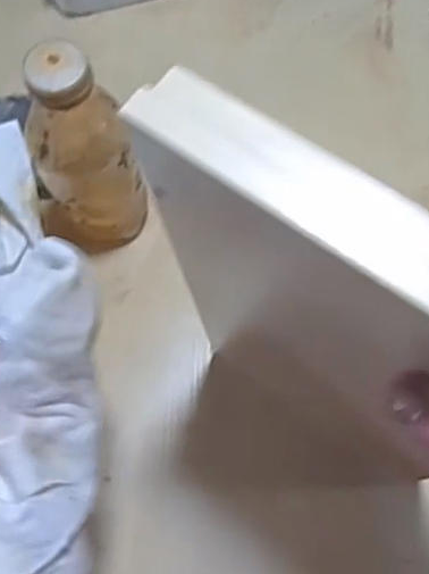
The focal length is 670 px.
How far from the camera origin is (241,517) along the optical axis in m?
0.496

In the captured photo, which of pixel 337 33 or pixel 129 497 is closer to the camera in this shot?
pixel 129 497

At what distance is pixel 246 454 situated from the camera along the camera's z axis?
50.7cm

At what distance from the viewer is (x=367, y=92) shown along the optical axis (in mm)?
628

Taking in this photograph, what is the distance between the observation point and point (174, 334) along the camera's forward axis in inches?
21.25

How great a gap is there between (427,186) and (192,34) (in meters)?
0.275

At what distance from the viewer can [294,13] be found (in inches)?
26.26

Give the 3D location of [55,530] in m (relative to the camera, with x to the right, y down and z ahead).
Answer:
(-0.074, 0.112, 0.318)

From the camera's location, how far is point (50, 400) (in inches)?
12.76

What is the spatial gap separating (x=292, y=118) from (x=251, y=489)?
13.03 inches

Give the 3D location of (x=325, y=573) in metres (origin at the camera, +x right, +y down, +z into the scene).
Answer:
(0.077, 0.198, 0.480)

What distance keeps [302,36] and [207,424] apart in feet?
1.288

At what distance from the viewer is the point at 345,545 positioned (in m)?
0.484

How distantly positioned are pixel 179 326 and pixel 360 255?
1.192ft

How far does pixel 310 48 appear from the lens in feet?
2.141

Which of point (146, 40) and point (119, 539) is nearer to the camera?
point (119, 539)

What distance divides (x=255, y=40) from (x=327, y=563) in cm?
47.3

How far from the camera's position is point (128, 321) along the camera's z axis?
0.546m

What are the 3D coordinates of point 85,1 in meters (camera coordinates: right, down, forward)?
(-0.128, -0.283, 0.649)

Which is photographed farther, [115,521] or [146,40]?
[146,40]

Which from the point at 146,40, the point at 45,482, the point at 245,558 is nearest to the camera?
the point at 45,482

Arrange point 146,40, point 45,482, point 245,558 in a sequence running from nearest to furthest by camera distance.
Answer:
point 45,482 < point 245,558 < point 146,40

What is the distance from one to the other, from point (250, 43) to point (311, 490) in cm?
42.1
